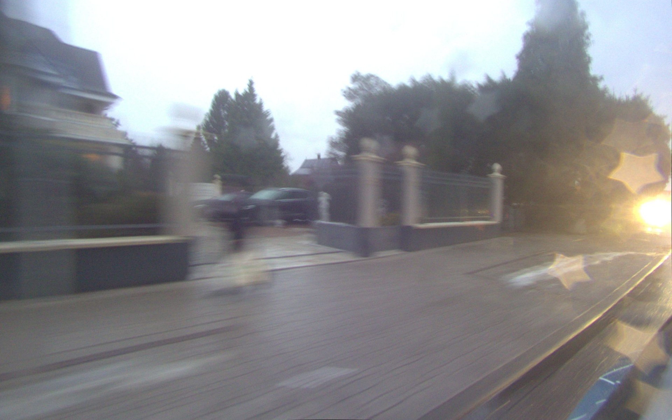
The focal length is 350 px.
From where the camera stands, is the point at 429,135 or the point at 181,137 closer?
the point at 181,137

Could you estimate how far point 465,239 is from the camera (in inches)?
442

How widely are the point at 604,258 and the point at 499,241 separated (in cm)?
276

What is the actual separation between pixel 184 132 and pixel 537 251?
31.4 feet

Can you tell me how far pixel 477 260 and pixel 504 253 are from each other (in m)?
1.46

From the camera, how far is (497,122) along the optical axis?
15.2 m

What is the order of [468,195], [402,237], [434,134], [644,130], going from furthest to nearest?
[644,130] → [468,195] → [434,134] → [402,237]

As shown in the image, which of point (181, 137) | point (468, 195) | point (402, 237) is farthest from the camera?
point (468, 195)

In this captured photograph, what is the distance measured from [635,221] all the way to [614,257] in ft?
62.5

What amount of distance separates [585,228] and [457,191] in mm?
6393

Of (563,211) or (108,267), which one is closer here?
(108,267)

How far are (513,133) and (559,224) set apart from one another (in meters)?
4.86

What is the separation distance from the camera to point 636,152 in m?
15.5

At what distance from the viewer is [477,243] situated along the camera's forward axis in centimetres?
1077

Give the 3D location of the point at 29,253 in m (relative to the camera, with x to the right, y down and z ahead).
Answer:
(-3.79, 0.57, 4.35)

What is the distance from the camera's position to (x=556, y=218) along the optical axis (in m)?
16.3

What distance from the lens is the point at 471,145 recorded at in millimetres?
15984

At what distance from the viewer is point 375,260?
26.2ft

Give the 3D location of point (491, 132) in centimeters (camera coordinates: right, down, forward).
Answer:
(710, -315, 1544)

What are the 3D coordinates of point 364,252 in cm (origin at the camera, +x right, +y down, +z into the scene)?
(78, 108, 833)

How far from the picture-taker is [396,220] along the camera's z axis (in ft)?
30.1

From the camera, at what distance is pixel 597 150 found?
15.0m

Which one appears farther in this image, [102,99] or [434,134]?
[434,134]
